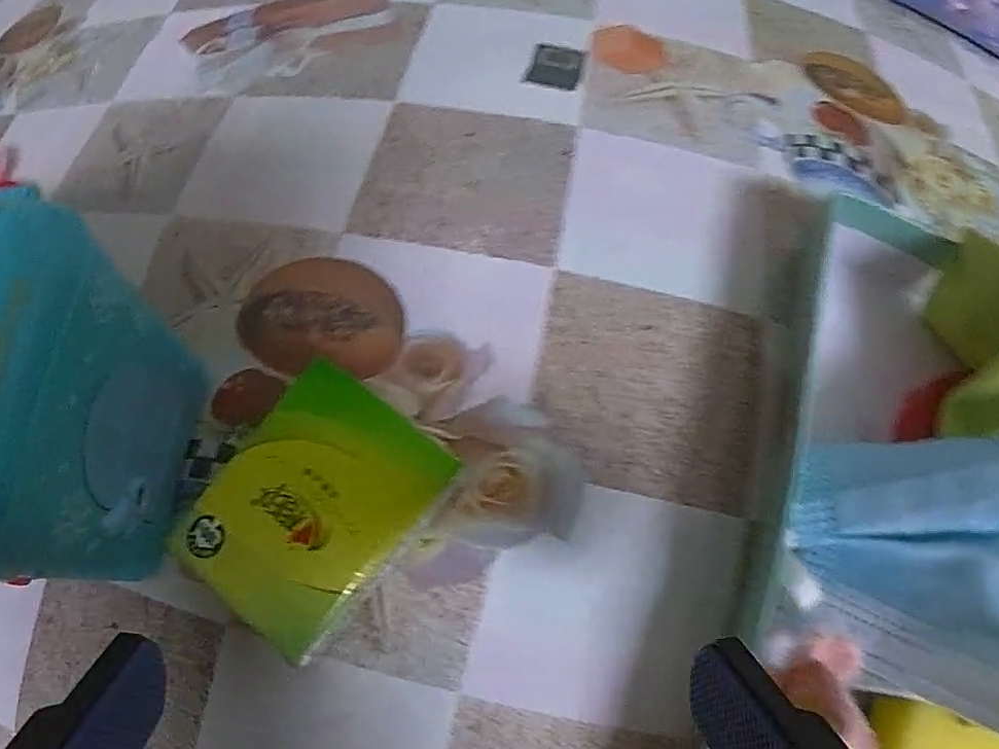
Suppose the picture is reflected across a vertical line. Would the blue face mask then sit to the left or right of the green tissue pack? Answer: left
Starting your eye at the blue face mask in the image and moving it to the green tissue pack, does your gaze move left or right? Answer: left
